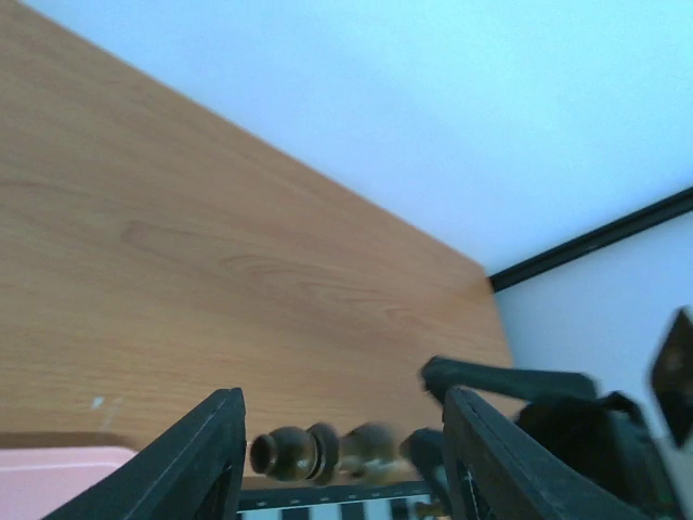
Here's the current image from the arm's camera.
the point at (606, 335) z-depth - 0.745 metres
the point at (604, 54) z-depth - 0.474 metres
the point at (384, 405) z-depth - 0.484 metres
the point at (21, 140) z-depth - 0.322 metres
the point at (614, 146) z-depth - 0.604 metres
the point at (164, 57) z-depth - 0.433 metres
